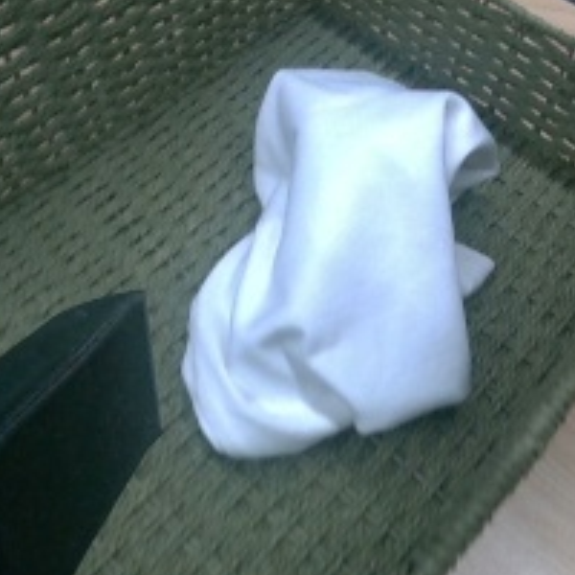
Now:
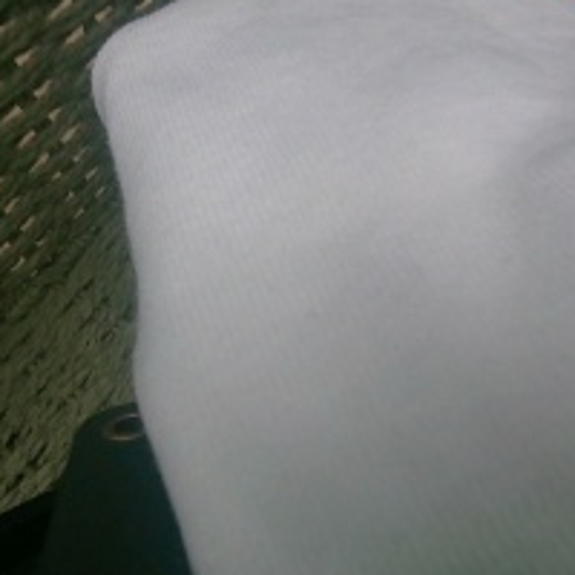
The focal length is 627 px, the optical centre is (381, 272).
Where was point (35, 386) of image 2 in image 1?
[128, 173]
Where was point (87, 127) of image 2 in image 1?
[188, 31]
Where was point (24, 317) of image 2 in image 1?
[125, 139]
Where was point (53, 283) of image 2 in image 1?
[145, 124]
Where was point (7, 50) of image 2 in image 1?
out of view
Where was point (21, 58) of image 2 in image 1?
out of view
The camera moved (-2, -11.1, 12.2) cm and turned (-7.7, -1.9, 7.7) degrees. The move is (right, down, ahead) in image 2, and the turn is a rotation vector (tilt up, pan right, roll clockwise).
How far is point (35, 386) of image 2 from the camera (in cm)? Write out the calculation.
In image 1: (128, 173)
Lens distortion: small
With the camera's turn undone = (128, 173) rotated by (7.7, 1.9, -7.7) degrees = (129, 121)
Parallax in y = 121 − 386 = -265 px
Pixels from centre = 121 − 272 = -151 px
Depth = (focal length × move down − pixels from centre × move ahead) ÷ parallax = (627 × (-11.1) − (-151) × 12.2) ÷ (-265) = (-6959.7 − (-1842.2)) ÷ (-265) = -5117.5 ÷ (-265) = 19.3 cm
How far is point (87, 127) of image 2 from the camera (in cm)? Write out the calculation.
In image 1: (188, 31)
Lens distortion: small
With the camera's turn undone = (188, 31) rotated by (7.7, 1.9, -7.7) degrees = (162, -39)
Parallax in y = -39 − 127 = -166 px
Pixels from centre = -39 − 272 = -311 px
Depth = (focal length × move down − pixels from centre × move ahead) ÷ parallax = (627 × (-11.1) − (-311) × 12.2) ÷ (-166) = (-6959.7 − (-3794.2)) ÷ (-166) = -3165.5 ÷ (-166) = 19.1 cm
